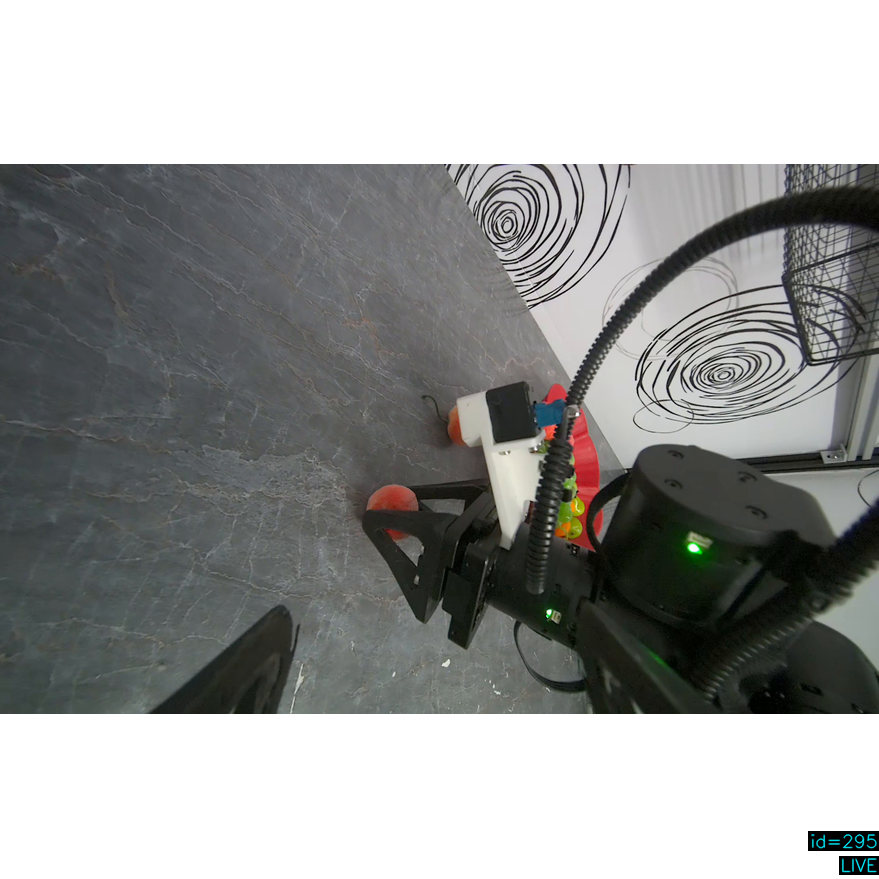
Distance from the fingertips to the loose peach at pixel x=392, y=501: 14.8 centimeters.
